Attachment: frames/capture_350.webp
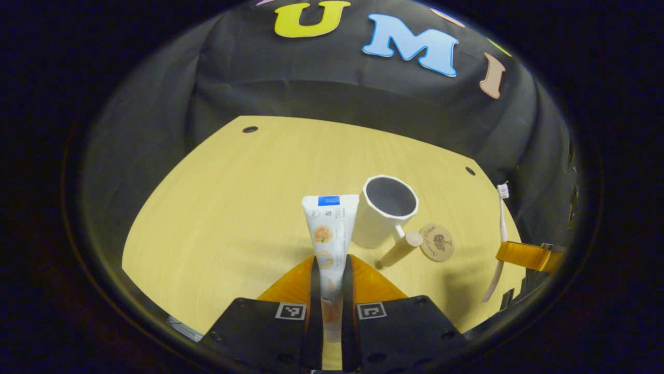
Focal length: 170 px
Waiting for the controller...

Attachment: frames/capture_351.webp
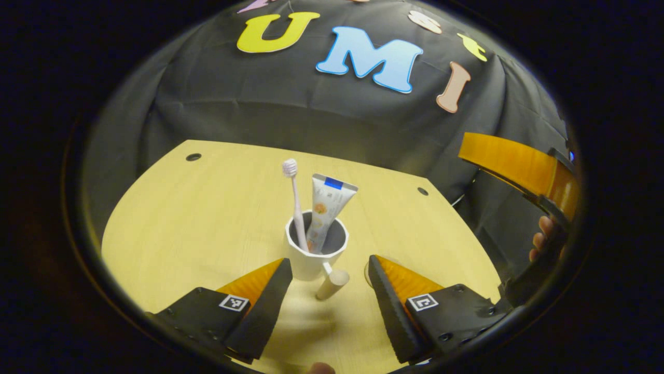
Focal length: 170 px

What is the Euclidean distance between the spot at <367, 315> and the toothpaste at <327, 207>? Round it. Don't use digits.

Twenty-three centimetres.

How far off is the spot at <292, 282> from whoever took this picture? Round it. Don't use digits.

Twenty-three centimetres.

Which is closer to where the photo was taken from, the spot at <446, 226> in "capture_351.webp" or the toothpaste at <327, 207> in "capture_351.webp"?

The toothpaste at <327, 207> in "capture_351.webp".

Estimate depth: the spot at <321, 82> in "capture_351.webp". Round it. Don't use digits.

Forty-nine centimetres.

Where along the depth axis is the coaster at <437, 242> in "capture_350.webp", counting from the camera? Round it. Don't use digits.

Twenty-nine centimetres.

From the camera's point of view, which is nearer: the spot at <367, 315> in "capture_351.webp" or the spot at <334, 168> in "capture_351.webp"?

The spot at <367, 315> in "capture_351.webp".

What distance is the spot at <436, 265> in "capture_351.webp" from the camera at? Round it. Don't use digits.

Thirty-three centimetres.

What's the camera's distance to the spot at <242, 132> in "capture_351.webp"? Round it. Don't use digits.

Fifty-nine centimetres.

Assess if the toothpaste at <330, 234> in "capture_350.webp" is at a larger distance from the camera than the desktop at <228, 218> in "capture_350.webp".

No.

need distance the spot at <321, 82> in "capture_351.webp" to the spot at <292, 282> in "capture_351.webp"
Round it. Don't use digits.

Sixty-seven centimetres.

